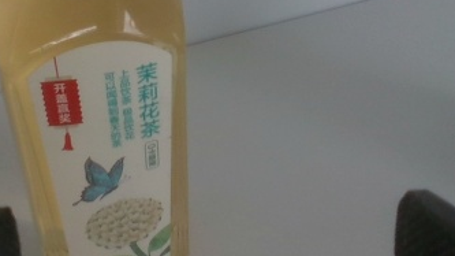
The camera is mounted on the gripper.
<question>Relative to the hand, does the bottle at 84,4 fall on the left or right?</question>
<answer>Left.</answer>
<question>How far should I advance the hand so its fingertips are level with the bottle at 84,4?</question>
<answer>7.0 centimetres.</answer>
